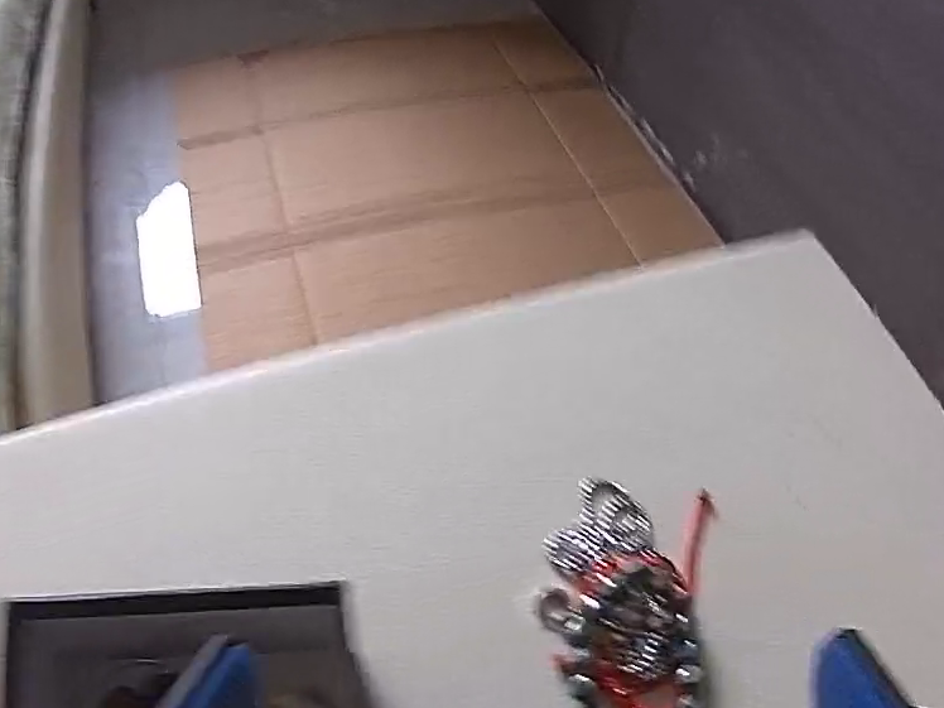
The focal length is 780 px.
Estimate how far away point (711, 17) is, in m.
0.914
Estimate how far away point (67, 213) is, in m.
0.690
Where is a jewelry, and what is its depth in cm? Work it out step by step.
Position in the image: (632, 668)
Edge pixels: (547, 628), (697, 634)
Apparent size = sqrt((697 - 547)^2 + (634 - 628)^2) = 150 px
Real size: about 5.3 cm
Depth = focal length * real size / apparent size = 780 * 5.3 / 150 = 27.6 cm
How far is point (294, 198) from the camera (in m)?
0.980
